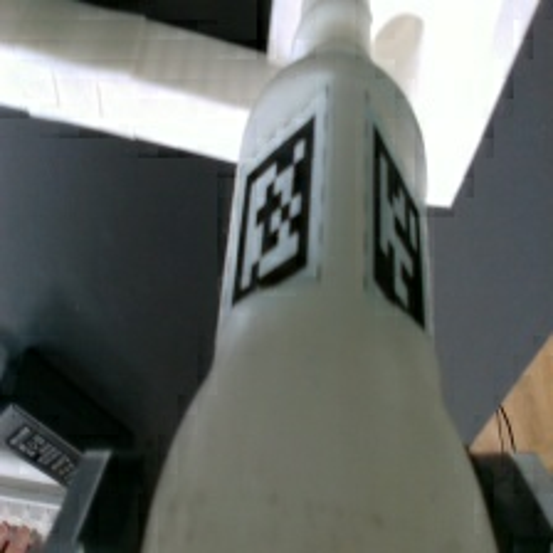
Seen from the camera, which is farther off, the point at column 317, row 90 or the point at column 176, row 327? Answer: the point at column 176, row 327
What's the 3D distance the point at column 317, row 90 to the point at column 119, row 127? In cm, please. Answer: approx. 13.8 cm
how far the point at column 176, row 327 from the point at column 161, row 332
In cm, please. Answer: approx. 1.3 cm
The point at column 485, row 104 and the point at column 161, row 332: how much farther off is the second one? In cm, please. Answer: approx. 13.3 cm
how far apart the point at column 124, row 112 and the point at column 134, row 171
In cm, please. Answer: approx. 5.7 cm
Range to the point at column 134, row 171? In cm, please. Answer: approx. 24.5 cm
Checking: how far is the point at column 124, row 112 from my camera right now? In cm, please. Answer: approx. 19.1 cm
